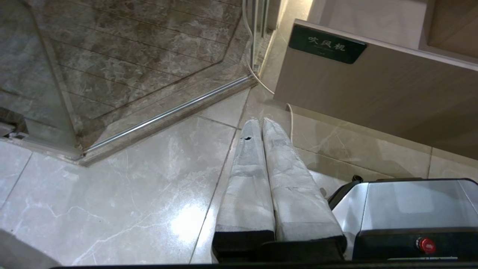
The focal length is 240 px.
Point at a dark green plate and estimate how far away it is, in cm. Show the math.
Location: (327, 44)
Edge pixels: (290, 35), (360, 54)
Apparent size = √((360 − 290)² + (54 − 35)²) = 73 px
True size ≈ 9.4 cm
Distance = focal length × true size ÷ apparent size = 240 × 9.4 ÷ 73 = 30.9 cm
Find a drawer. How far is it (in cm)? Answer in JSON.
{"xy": [373, 89], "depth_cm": 38.0}
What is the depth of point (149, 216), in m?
0.648
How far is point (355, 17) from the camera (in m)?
0.531
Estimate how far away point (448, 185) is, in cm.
45.4
